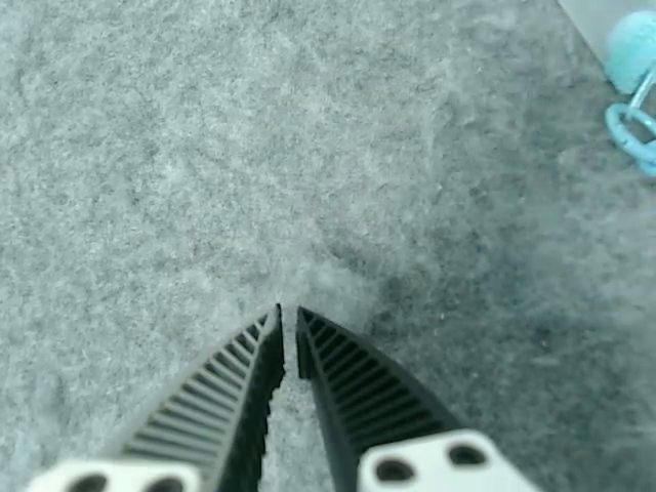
point (43, 402) to point (527, 326) straight line (mm):
176
closest between point (633, 404) and point (365, 144):
point (633, 404)
true distance point (442, 56) to point (559, 277) (mm):
86
camera range to point (527, 326) (mm):
152
depth at point (559, 277) (mm):
153
sensor-to-point (43, 402) distance (mm):
174
